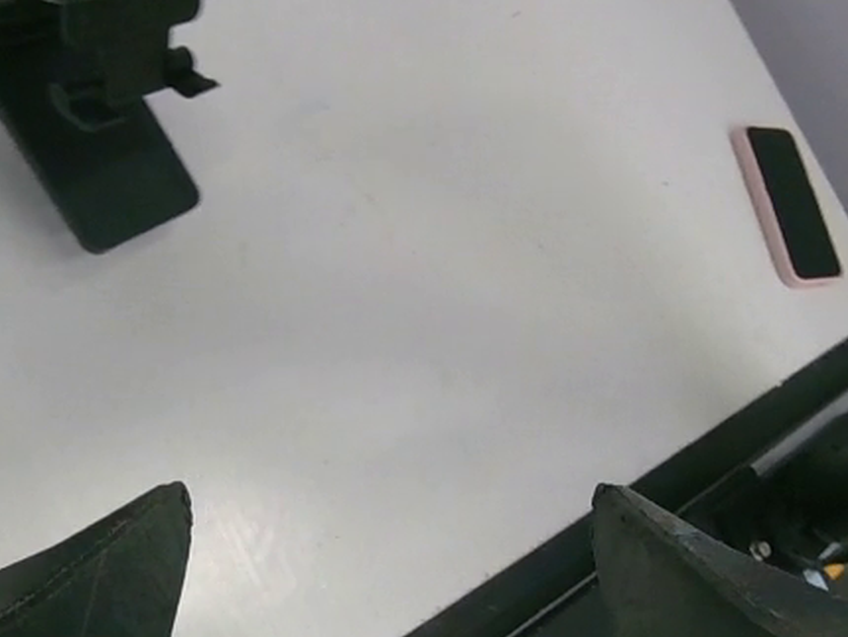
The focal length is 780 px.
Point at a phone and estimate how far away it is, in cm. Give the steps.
Position in the image: (799, 241)
Edges: (757, 126), (815, 285)
Apparent span = sqrt((815 - 757)^2 + (285 - 126)^2) = 169 px
Physical span: about 15.0 cm
Distance from the camera = focal length * physical span / apparent span = 780 * 15.0 / 169 = 69.2 cm
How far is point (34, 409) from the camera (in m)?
0.357
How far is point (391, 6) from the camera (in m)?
0.528
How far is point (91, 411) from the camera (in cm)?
36.9
